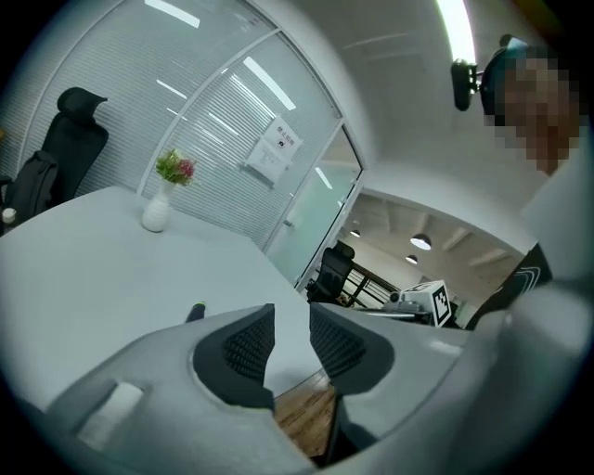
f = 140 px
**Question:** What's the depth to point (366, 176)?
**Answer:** 2.09 m

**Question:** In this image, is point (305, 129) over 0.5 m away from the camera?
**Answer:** yes

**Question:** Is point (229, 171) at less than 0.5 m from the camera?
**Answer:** no

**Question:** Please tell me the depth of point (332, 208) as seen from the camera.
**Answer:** 2.04 m

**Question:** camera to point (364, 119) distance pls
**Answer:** 1.51 m

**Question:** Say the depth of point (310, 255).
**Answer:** 2.12 m

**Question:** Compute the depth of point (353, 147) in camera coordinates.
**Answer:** 1.70 m

